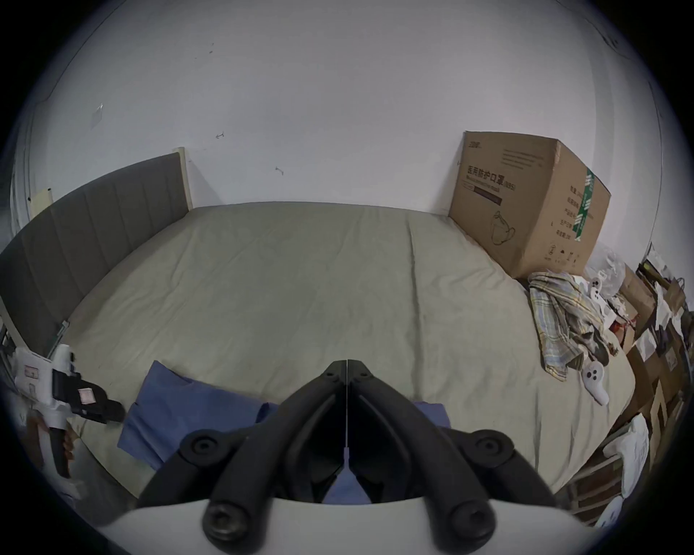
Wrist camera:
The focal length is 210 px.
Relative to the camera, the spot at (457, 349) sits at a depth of 12.6 inches.
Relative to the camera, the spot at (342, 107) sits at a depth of 28.8 inches.
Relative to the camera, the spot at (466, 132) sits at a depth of 30.0 inches.
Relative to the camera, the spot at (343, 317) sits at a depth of 14.8 inches.
